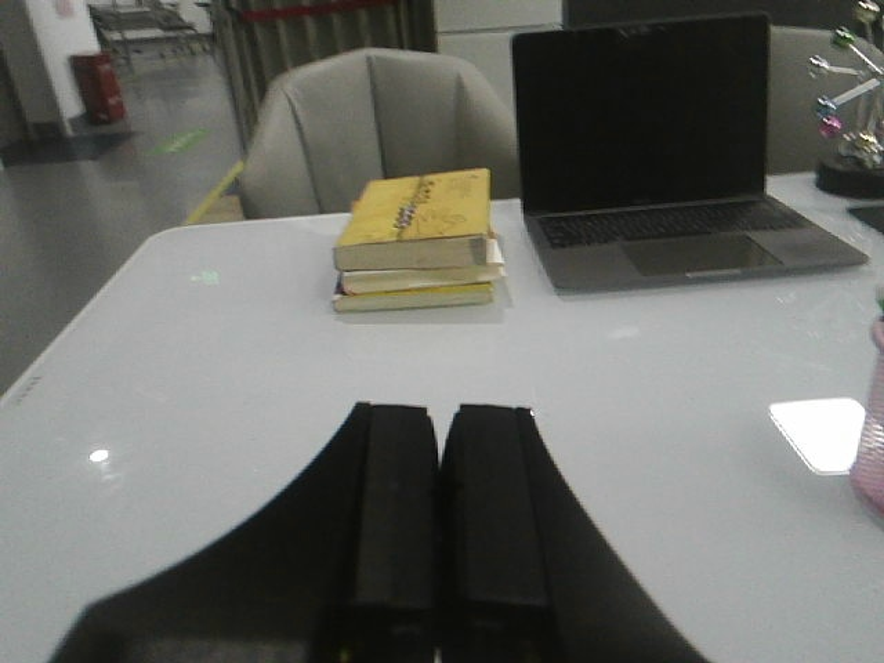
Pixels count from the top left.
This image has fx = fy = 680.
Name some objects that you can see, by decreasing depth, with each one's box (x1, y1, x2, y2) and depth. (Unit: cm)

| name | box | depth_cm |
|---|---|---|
| beige armchair | [239, 48, 519, 218] | 112.8 |
| beige armchair | [767, 26, 884, 174] | 105.5 |
| decorative tree ornament | [837, 131, 856, 157] | 86.6 |
| decorative tree ornament | [819, 115, 843, 138] | 83.3 |
| gray laptop | [512, 14, 867, 290] | 81.2 |
| decorative tree ornament | [815, 95, 837, 119] | 80.4 |
| decorative tree ornament | [808, 55, 832, 79] | 80.3 |
| decorative tree ornament | [832, 26, 855, 50] | 77.3 |
| yellow book | [334, 169, 492, 271] | 66.3 |
| yellow book | [333, 283, 493, 312] | 64.2 |

